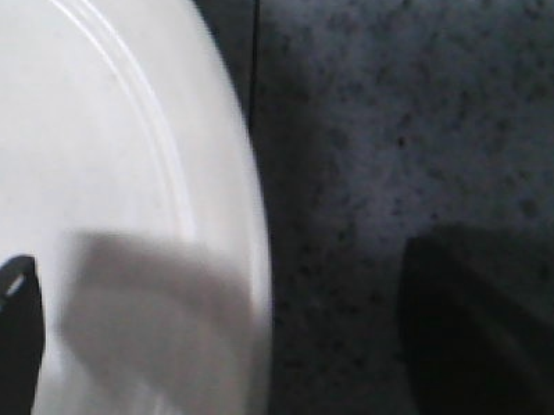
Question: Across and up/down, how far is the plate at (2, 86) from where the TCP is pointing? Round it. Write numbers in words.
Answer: Left by five centimetres, up by three centimetres

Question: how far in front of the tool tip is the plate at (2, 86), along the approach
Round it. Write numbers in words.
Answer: Three centimetres

